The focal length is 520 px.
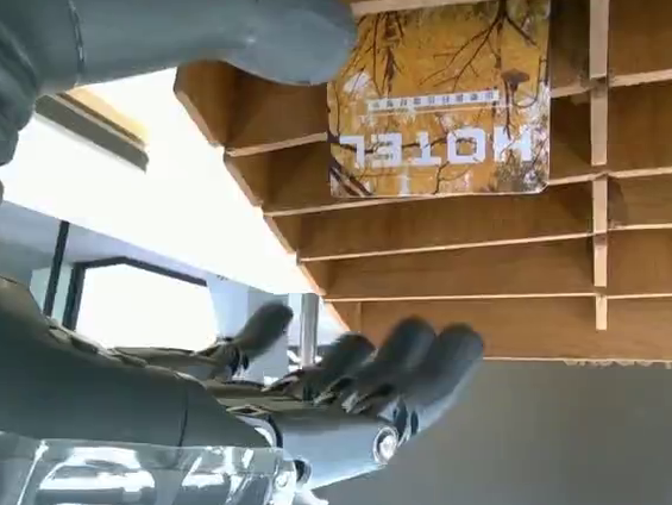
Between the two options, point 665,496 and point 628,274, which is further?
point 665,496

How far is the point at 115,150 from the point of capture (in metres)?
0.319

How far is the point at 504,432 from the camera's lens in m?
0.310

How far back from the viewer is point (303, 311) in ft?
7.066

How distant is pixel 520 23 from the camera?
0.104m

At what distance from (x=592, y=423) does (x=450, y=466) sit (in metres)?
0.088

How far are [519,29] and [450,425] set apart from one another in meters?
0.273

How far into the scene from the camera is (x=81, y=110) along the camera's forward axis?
0.301 metres

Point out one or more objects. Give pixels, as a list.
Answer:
- card (439, 99)

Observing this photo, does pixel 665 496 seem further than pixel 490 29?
Yes

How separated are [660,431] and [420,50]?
274 mm

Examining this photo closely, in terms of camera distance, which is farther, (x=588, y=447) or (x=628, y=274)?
(x=588, y=447)

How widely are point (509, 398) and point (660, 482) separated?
89 mm

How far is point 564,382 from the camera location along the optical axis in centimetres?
30.9

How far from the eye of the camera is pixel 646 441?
0.913 ft

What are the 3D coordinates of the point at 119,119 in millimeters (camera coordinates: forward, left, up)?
(311, 129, 79)

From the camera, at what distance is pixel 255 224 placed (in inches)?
18.74

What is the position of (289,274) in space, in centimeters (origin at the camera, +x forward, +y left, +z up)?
(64.6, 5.7, -2.8)
